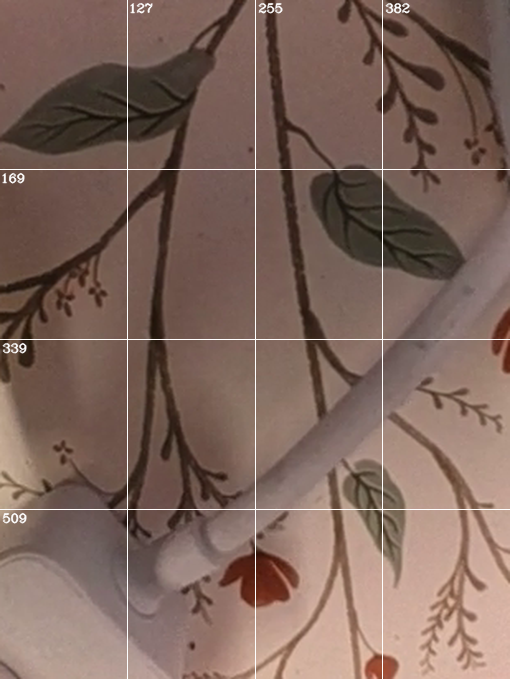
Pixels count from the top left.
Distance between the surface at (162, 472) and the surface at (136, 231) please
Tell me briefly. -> Best guess: 0.046 meters.
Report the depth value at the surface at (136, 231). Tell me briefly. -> The camera is 0.096 meters from the surface at (136, 231).
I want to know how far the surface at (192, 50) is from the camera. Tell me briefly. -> Depth: 0.088 meters.
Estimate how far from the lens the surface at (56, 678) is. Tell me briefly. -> The depth is 0.088 meters.
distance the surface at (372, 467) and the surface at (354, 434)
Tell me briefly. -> Just about 0.012 meters.
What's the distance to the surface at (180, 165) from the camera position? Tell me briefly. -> Its depth is about 0.093 meters.
